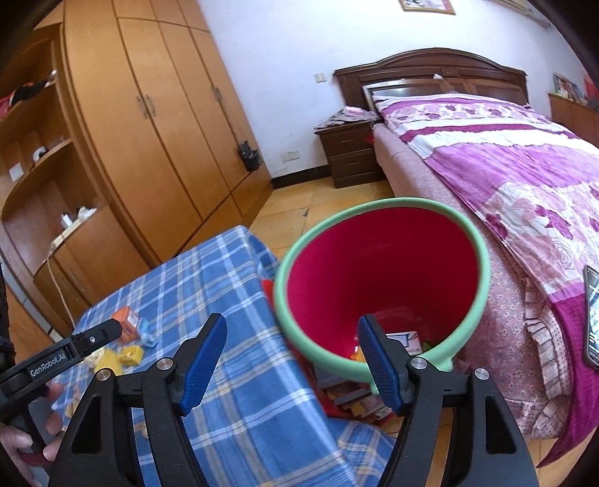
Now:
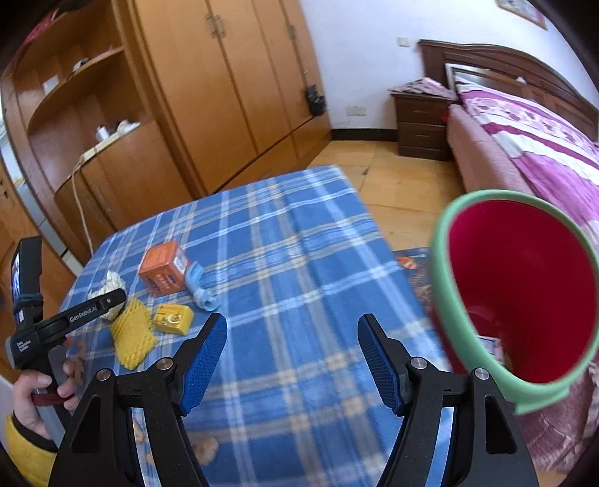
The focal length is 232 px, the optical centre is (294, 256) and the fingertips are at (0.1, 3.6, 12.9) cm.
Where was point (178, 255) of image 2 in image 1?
[131, 314]
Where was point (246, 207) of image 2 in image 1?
[176, 274]
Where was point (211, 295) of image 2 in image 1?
[152, 337]
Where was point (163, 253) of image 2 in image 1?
[121, 314]
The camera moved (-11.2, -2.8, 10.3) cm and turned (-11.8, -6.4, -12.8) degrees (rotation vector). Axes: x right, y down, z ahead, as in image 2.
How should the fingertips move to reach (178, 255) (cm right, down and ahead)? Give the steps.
Same point in image 1: (131, 314)
Lens distortion: too large to triangulate
Depth ≈ 24.3 cm
Right of the camera ≈ -13.3 cm
Down from the camera ≈ -0.2 cm
From the fingertips = (right, down, depth) − fingertips = (-13.3, -0.2, 24.3) − (0.1, 3.6, 12.9) = (-13.4, -3.8, 11.4) cm
Between the fingers? no
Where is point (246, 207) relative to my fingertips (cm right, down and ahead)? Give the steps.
Same point in image 1: (176, 274)
Lens distortion: too large to triangulate
Depth ≈ 34.5 cm
Right of the camera ≈ -7.3 cm
Down from the camera ≈ -7.5 cm
From the fingertips = (right, down, depth) − fingertips = (-7.3, -7.5, 34.5) − (0.1, 3.6, 12.9) = (-7.4, -11.1, 21.6) cm
Between the fingers? no
